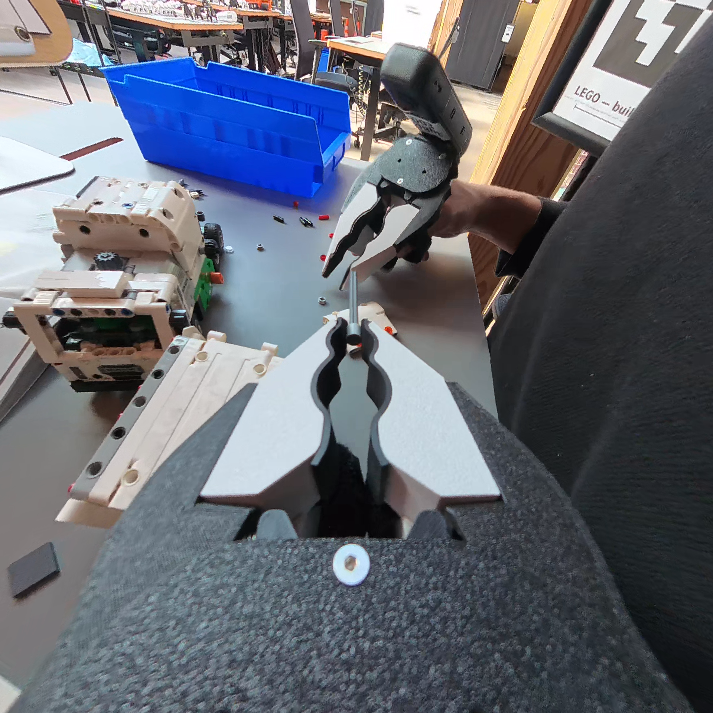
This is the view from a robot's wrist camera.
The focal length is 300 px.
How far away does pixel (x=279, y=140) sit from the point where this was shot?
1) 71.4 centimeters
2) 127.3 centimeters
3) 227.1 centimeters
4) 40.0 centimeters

4

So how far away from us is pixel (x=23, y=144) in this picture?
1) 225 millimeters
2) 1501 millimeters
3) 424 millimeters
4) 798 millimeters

3

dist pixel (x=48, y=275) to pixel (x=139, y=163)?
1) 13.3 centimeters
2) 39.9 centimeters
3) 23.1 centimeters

2

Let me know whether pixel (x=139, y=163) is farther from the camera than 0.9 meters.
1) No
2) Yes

1

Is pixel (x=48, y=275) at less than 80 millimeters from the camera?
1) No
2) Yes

1

